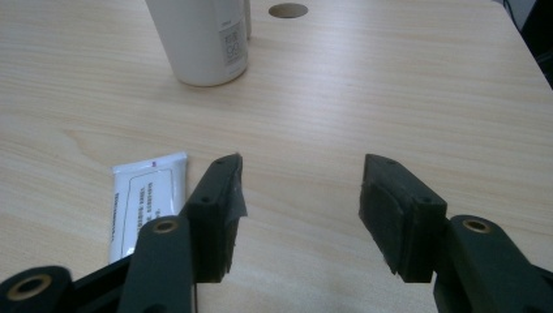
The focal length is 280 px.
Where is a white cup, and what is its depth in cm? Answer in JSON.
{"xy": [200, 25], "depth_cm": 20.1}
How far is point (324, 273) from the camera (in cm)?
13.9
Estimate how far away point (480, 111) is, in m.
0.206
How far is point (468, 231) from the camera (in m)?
0.064
